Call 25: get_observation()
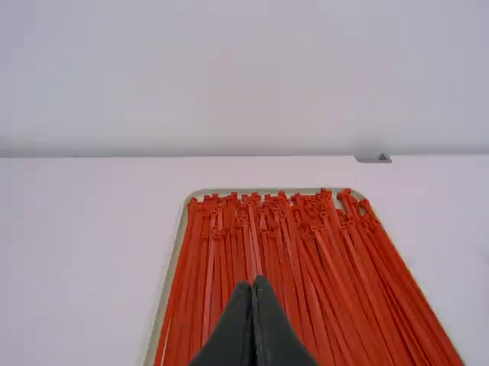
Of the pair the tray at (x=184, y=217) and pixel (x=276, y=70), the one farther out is pixel (x=276, y=70).
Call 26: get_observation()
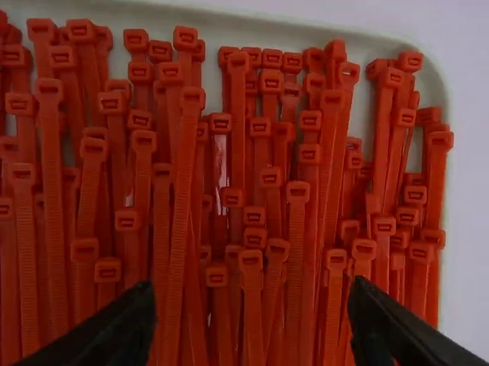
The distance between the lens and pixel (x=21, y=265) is 0.110 m.
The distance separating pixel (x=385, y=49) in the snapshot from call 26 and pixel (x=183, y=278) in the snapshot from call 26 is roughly 0.136 m.
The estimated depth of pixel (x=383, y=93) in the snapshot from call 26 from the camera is 0.135 m.
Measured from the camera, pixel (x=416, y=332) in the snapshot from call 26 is 0.061 m away.
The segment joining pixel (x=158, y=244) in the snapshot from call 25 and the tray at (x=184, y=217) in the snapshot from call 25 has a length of 0.054 m.
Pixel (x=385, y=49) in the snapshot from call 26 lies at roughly 0.138 m from the camera.
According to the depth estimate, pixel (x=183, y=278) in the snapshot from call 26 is 0.118 m from the camera.
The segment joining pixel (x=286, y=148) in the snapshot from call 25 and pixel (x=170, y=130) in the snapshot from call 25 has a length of 0.223 m.
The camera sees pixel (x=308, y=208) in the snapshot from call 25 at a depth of 0.411 m.
